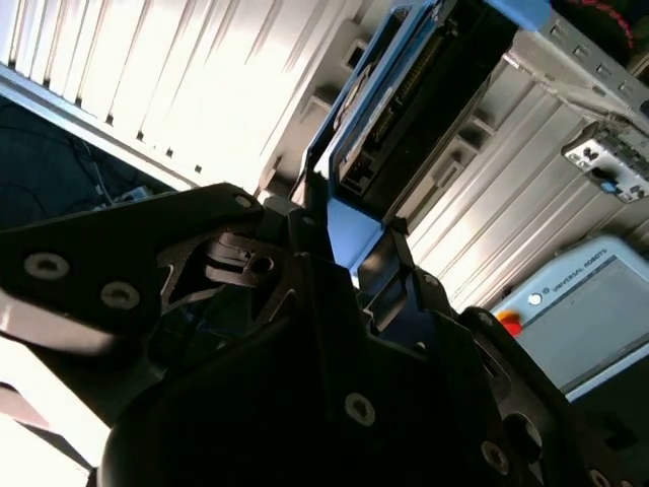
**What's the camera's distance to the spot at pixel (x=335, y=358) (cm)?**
The spot at pixel (x=335, y=358) has a depth from the camera of 7.3 cm.

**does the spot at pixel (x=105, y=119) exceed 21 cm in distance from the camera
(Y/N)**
Y

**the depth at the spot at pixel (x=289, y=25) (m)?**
In camera coordinates, the spot at pixel (x=289, y=25) has a depth of 0.428 m.

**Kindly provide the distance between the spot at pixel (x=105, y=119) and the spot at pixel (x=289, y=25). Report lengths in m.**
The spot at pixel (x=105, y=119) and the spot at pixel (x=289, y=25) sit about 0.252 m from each other.

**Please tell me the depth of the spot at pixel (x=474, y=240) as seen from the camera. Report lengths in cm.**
Relative to the camera, the spot at pixel (x=474, y=240) sits at a depth of 53.9 cm.

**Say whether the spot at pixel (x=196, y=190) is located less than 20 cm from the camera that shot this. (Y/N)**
Y

